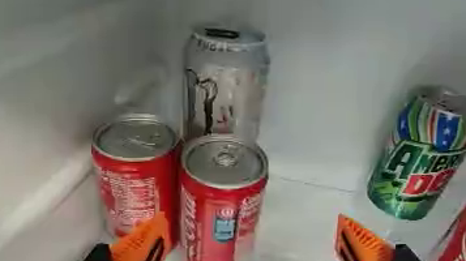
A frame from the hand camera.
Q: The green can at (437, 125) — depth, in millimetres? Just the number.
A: 255
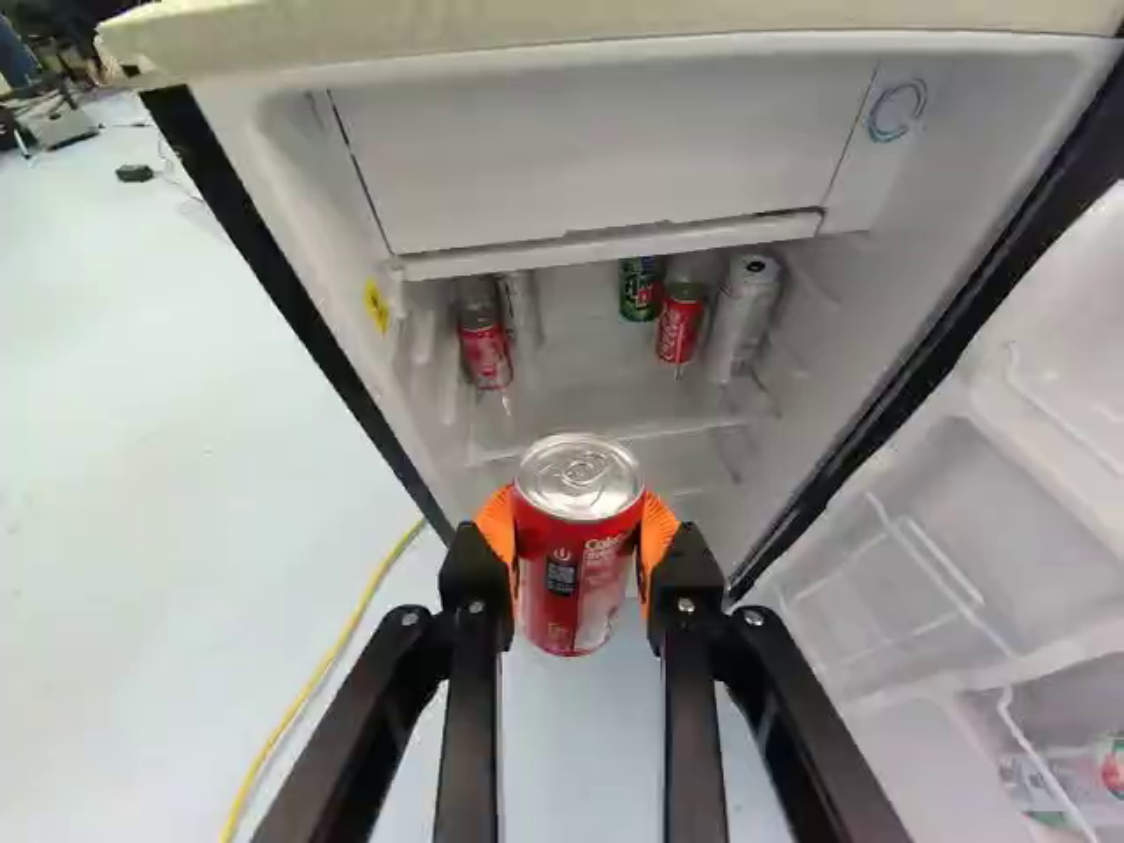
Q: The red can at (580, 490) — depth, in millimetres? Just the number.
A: 131
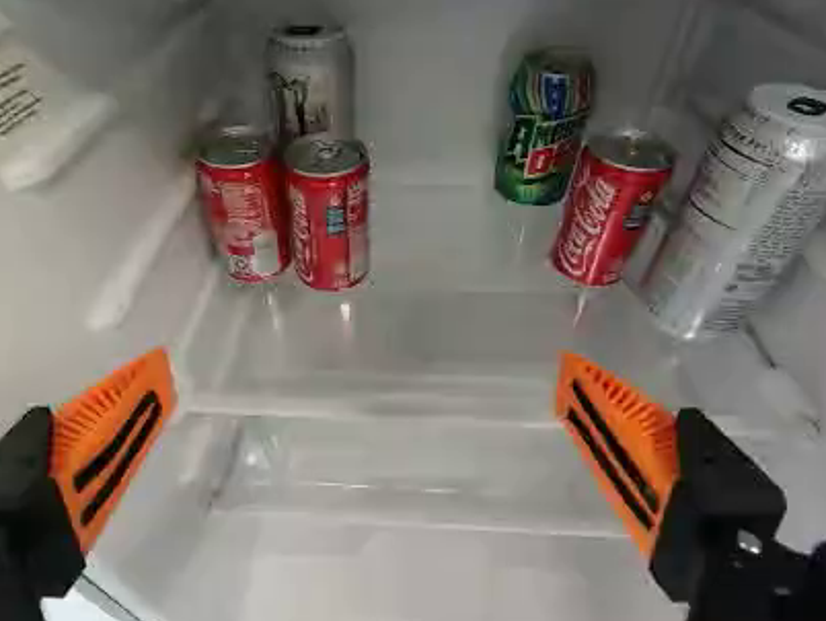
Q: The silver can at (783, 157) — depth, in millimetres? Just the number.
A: 237
